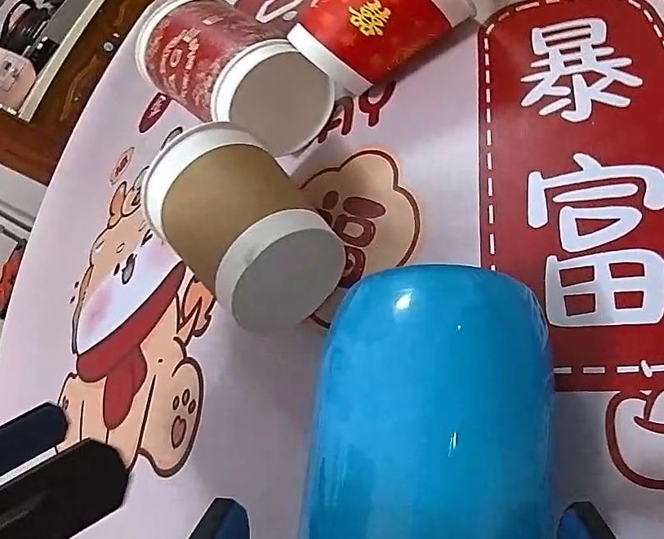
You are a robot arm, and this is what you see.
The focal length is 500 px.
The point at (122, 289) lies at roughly 13.9 inches from the camera.
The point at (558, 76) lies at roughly 7.8 inches from the camera.
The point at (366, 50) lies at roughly 9.1 inches from the camera.
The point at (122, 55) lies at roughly 27.9 inches from the camera.
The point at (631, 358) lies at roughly 5.3 inches from the camera.
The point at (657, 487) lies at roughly 4.5 inches from the camera.
